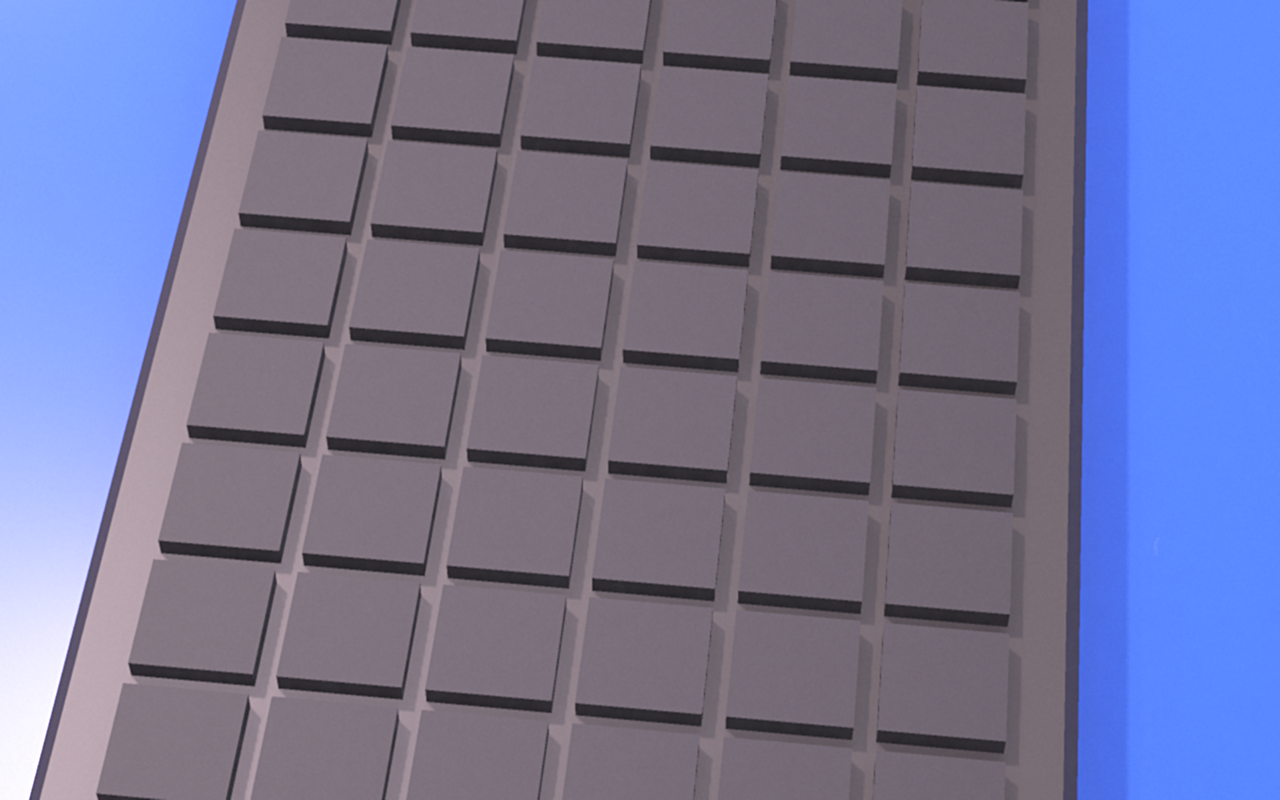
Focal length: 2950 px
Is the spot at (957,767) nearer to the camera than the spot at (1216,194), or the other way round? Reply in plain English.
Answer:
The spot at (957,767) is nearer the lens.
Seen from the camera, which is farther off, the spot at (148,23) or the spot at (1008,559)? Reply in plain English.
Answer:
I think the spot at (148,23).
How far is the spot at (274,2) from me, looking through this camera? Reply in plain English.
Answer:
450 millimeters or so.
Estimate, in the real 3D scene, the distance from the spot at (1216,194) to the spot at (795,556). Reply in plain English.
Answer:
That's roughly 104 millimeters.
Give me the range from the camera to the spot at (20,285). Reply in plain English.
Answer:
The spot at (20,285) sits about 434 millimeters away.
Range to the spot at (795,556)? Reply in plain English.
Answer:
The camera is 384 millimeters from the spot at (795,556).
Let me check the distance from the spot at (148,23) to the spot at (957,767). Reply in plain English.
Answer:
That's roughly 187 millimeters.
